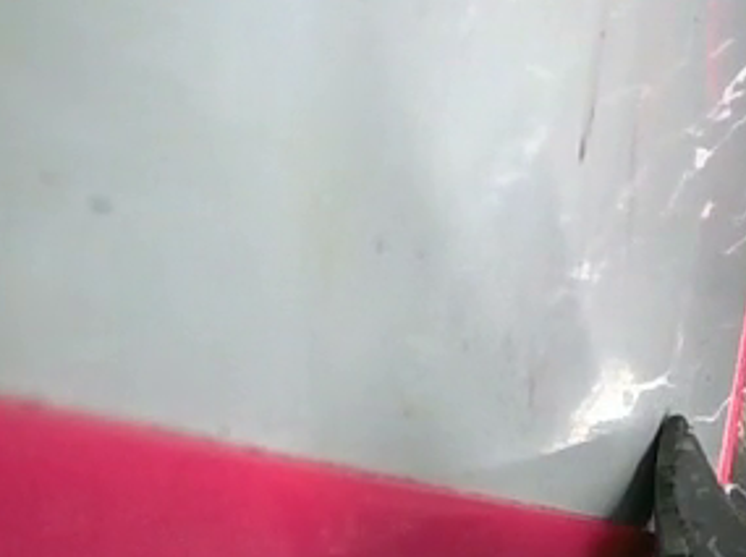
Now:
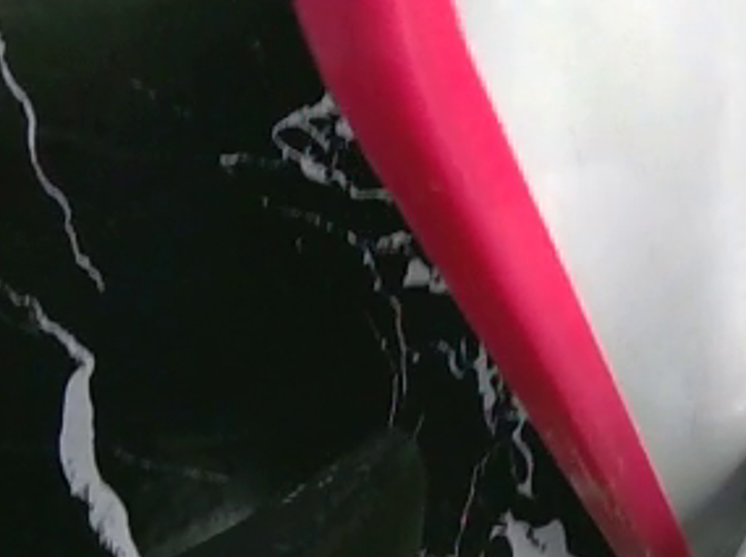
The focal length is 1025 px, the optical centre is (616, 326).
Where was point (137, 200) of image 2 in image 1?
out of view
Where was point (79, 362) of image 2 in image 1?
out of view
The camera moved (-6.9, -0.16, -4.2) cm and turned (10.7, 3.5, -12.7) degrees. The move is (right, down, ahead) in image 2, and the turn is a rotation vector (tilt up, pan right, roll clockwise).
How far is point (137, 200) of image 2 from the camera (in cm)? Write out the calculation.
Match in image 1: out of view, so can't triangulate
Estimated depth ≈ 20.2 cm
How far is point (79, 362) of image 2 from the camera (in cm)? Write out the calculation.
Match in image 1: out of view, so can't triangulate
Estimated depth ≈ 19.3 cm
